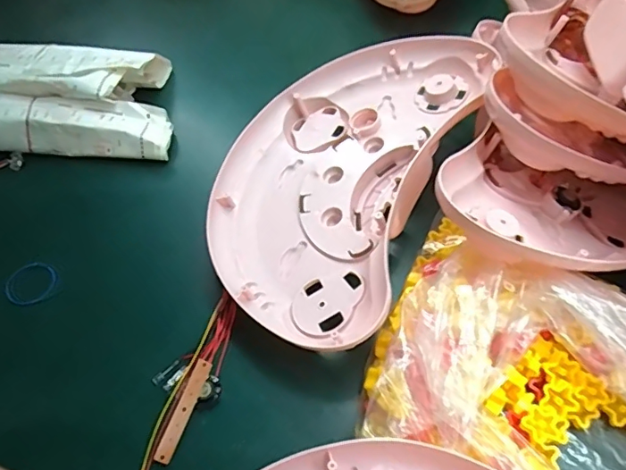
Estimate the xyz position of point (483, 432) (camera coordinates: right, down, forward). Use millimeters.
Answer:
(118, 137, 355)

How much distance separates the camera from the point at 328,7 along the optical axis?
869mm

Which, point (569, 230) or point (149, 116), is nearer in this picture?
point (569, 230)

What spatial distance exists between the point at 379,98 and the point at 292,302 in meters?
0.256

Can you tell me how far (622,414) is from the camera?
386 mm

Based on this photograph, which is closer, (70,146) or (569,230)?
(569,230)

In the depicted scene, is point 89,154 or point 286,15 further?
point 286,15

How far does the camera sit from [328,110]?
568 mm

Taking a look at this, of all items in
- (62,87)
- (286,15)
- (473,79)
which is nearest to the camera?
(473,79)

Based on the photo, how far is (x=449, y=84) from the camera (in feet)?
1.675

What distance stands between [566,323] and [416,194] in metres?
0.162

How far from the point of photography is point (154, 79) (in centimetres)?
62.6

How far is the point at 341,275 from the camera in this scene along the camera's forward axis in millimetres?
440

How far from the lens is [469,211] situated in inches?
16.86

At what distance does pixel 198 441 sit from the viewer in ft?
1.315

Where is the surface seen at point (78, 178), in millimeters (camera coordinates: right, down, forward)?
(-255, -62, 557)

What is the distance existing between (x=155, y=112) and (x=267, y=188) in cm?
16.5

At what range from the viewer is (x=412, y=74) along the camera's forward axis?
547mm

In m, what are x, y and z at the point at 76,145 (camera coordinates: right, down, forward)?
(-0.255, -0.097, 0.551)

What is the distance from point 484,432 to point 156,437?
0.795 ft

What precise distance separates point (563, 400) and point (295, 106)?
1.255 ft

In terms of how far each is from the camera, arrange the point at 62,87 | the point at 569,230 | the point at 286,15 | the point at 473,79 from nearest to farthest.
1. the point at 569,230
2. the point at 473,79
3. the point at 62,87
4. the point at 286,15

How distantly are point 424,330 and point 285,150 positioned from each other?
263 millimetres
